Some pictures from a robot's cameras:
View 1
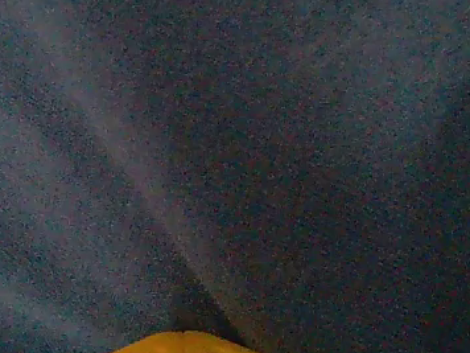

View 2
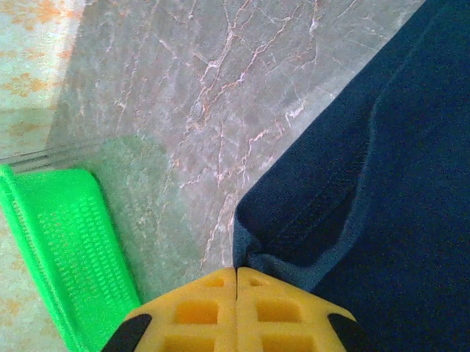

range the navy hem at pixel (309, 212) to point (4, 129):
21 inches
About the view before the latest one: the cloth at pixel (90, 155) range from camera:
3 inches
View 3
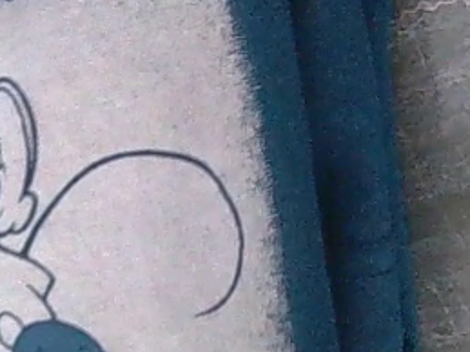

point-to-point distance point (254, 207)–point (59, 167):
2 inches
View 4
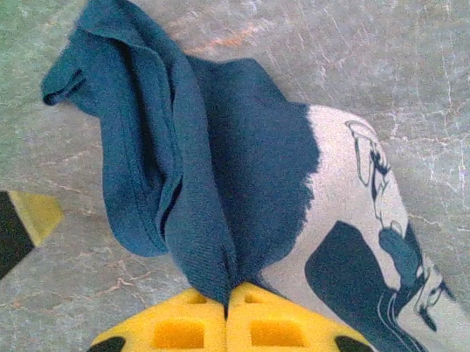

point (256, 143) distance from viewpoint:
8 inches
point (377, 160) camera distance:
7 inches
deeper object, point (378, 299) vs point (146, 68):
Point (146, 68)
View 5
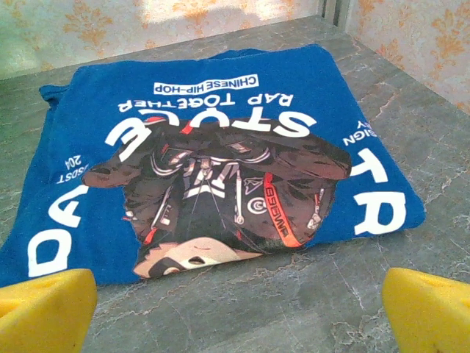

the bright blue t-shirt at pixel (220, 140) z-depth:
8 inches
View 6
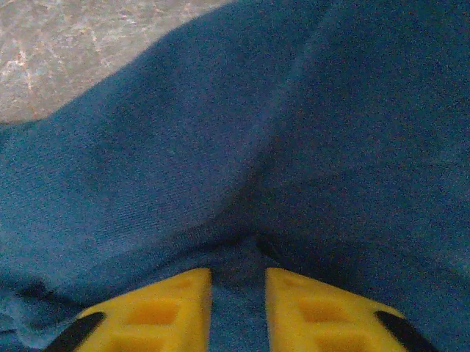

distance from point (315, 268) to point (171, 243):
2 inches
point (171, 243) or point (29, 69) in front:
Point (171, 243)
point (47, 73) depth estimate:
4 inches
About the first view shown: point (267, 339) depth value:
3 inches
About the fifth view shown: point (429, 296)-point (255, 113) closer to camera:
Point (429, 296)
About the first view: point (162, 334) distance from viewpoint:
3 inches
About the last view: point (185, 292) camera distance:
3 inches
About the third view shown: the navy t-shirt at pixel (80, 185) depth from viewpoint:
6 inches
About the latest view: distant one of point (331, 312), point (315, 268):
Point (315, 268)
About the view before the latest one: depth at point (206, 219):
7 inches
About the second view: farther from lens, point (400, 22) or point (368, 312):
Point (368, 312)
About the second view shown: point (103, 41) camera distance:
11 inches
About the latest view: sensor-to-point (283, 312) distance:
3 inches
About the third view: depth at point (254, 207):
5 inches
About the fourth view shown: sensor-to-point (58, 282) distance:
12 inches
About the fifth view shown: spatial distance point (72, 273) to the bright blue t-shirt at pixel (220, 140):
5 inches
